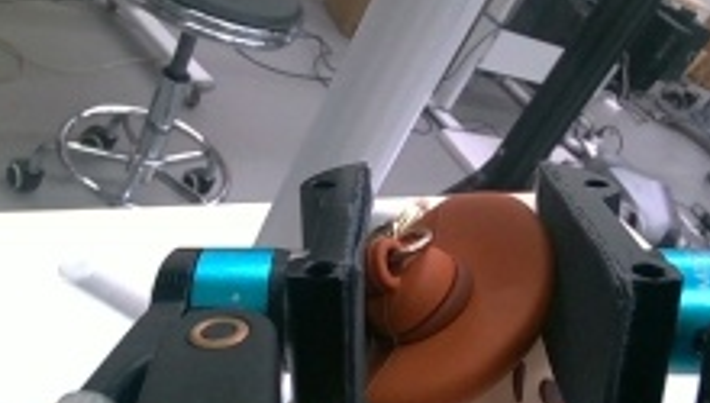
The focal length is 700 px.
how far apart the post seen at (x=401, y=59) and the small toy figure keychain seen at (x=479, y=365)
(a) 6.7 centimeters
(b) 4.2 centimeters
(a) 6.7 centimeters
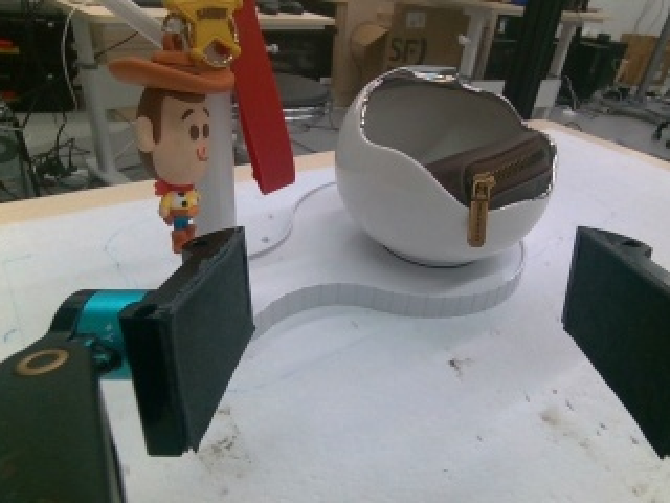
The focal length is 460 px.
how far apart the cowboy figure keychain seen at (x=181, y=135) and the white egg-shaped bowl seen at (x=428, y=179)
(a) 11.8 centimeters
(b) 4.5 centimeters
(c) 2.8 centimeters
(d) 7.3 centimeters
(a) 11.8 centimeters
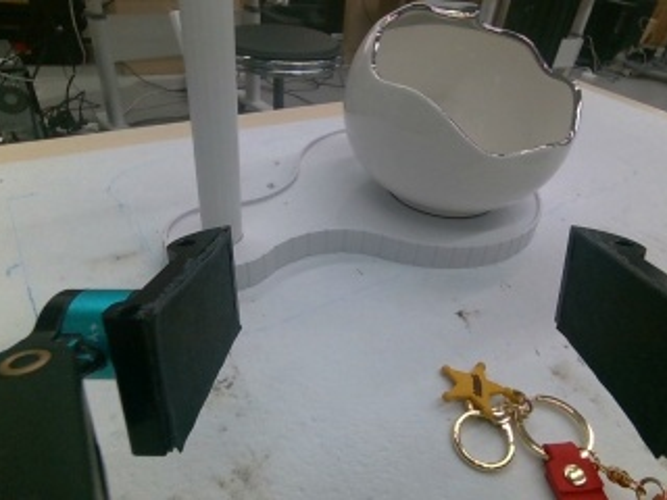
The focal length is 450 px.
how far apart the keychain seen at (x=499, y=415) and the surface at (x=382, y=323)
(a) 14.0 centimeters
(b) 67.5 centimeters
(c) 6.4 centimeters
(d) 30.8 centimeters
(c) 6.4 centimeters
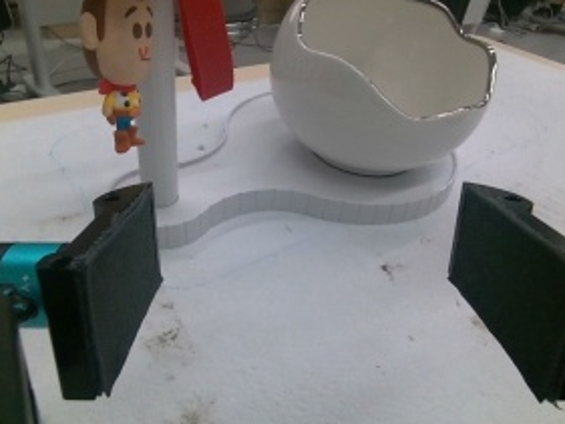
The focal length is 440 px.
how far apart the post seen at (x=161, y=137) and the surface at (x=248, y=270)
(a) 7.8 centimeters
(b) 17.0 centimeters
(a) 7.8 centimeters
